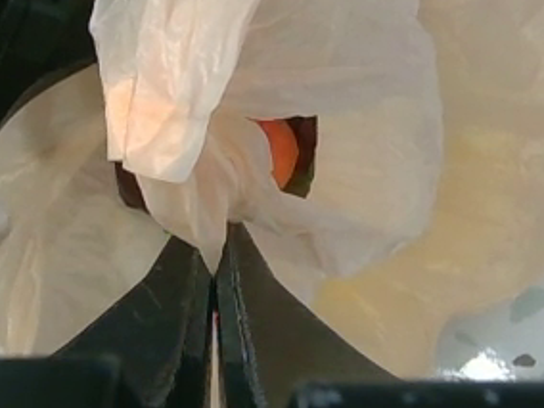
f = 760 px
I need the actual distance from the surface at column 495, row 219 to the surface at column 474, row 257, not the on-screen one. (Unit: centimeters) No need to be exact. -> ~2 centimeters
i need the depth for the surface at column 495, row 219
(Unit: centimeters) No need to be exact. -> I'd estimate 33 centimeters.
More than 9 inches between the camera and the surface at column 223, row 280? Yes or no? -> no
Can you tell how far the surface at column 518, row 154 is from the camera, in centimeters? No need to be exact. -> Maybe 31 centimeters.
